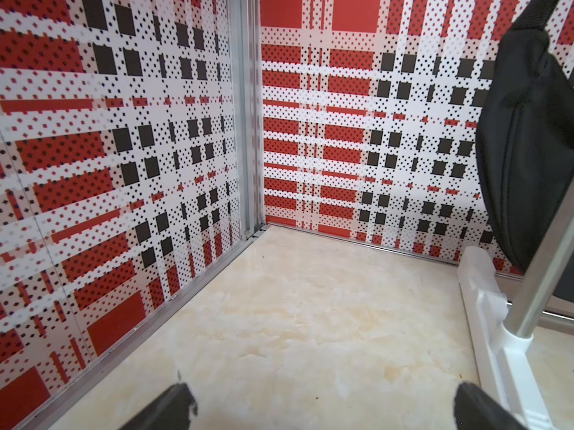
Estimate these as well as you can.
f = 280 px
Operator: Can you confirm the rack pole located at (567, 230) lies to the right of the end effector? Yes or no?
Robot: Yes
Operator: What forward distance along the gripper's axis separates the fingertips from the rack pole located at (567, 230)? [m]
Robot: Around 0.124 meters
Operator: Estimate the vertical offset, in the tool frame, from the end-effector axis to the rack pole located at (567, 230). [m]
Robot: Up: 0.003 meters
